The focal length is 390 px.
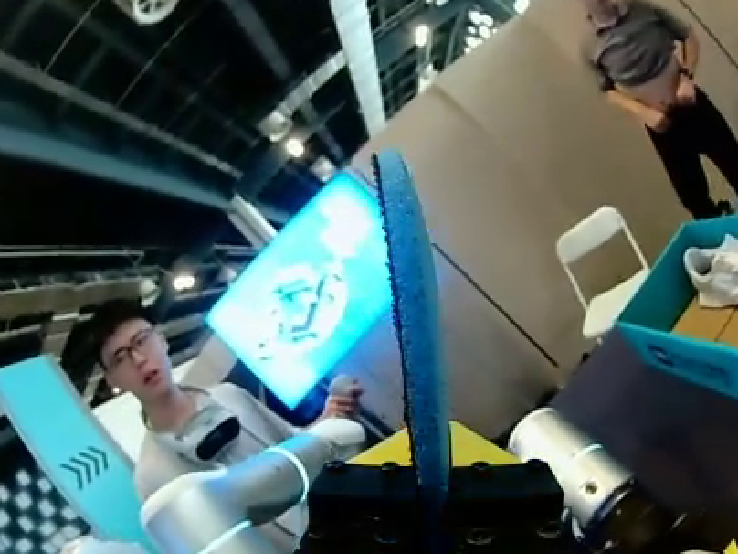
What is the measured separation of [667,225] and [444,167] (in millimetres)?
1419

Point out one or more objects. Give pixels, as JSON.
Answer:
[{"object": "insole", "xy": [417, 381]}]

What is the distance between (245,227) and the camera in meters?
6.003

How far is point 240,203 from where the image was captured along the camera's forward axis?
19.482 ft

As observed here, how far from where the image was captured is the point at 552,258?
76.61 inches

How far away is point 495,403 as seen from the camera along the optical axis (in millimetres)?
2097

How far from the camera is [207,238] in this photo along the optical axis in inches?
233.18

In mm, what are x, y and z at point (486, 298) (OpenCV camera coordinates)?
(639, 120, 2028)

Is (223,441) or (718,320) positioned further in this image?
(223,441)

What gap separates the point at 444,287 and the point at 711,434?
1685 millimetres

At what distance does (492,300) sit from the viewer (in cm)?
202.4

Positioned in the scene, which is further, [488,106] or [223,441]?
[488,106]

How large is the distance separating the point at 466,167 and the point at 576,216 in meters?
0.677

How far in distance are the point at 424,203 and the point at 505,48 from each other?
106.0 centimetres

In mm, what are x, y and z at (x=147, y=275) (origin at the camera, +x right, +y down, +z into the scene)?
(-3832, -45, 5813)

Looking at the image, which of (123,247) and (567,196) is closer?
(567,196)

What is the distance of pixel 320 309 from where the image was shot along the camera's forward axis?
6.072 feet

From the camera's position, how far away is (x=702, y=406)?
42.9cm
